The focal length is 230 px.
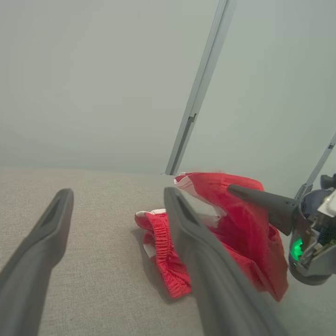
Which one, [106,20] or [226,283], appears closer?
[226,283]

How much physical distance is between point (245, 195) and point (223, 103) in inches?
30.10

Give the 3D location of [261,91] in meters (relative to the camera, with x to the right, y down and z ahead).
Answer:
(0.372, -0.309, 1.028)

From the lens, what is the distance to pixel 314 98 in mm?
1199

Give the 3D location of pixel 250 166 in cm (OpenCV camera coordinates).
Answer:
(39.2, -0.8, 121.5)

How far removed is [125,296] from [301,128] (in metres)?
1.272

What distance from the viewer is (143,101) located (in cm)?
80.4

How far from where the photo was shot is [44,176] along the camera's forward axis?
1.343ft

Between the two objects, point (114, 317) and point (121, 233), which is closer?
point (114, 317)

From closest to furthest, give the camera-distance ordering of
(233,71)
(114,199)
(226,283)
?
(226,283) < (114,199) < (233,71)

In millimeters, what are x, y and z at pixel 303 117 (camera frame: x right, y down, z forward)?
(628, -238, 1220)

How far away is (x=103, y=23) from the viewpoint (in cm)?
64.3

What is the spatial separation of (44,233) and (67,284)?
18.8 centimetres

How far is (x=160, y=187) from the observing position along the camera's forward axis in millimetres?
511

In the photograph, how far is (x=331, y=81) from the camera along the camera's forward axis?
1.193m

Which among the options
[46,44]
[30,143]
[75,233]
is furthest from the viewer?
[30,143]

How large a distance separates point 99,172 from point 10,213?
239 mm

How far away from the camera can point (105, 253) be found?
0.272 metres

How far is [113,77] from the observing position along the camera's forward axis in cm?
72.0

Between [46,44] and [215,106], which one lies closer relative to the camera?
[46,44]

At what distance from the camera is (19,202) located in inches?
11.85

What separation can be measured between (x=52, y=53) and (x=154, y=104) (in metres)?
0.364

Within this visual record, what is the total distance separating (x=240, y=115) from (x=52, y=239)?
1049 mm
